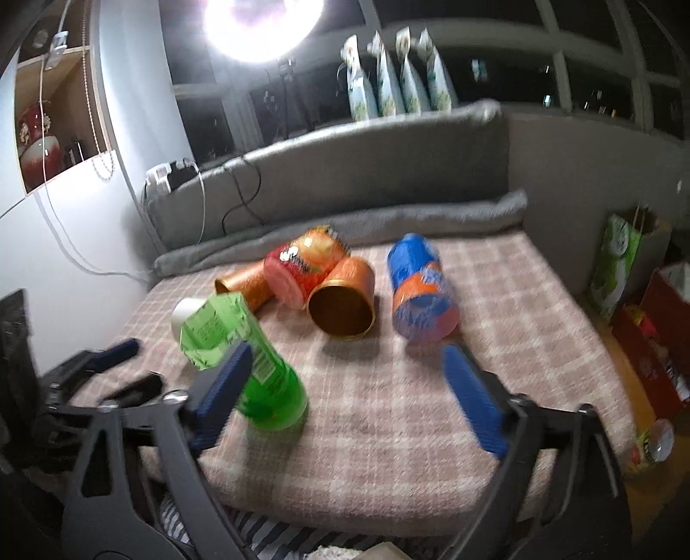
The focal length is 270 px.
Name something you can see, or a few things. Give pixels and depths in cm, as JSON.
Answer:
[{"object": "blue-orange cup", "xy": [420, 288], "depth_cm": 23.0}, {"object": "red cup", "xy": [302, 267], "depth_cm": 31.0}]

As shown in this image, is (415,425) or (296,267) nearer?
(415,425)

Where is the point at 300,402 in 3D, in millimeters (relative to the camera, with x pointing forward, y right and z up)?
(206, -39, -111)

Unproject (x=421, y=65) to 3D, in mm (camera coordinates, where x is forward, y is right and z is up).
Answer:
(457, 172, 476)

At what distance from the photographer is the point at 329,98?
1.018 metres

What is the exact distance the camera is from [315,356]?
0.277 meters

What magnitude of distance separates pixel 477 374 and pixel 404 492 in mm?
132

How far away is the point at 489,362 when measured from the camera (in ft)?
0.689

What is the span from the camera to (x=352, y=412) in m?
0.209

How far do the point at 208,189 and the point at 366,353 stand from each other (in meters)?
0.472

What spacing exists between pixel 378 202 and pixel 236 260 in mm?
311

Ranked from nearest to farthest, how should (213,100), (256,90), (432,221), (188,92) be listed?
(432,221)
(188,92)
(213,100)
(256,90)

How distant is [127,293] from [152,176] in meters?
0.305

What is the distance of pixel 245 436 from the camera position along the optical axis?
0.668ft

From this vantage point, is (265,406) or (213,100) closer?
(265,406)

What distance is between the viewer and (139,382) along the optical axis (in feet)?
0.391

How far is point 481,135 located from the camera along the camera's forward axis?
0.360m

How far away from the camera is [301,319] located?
1.102ft
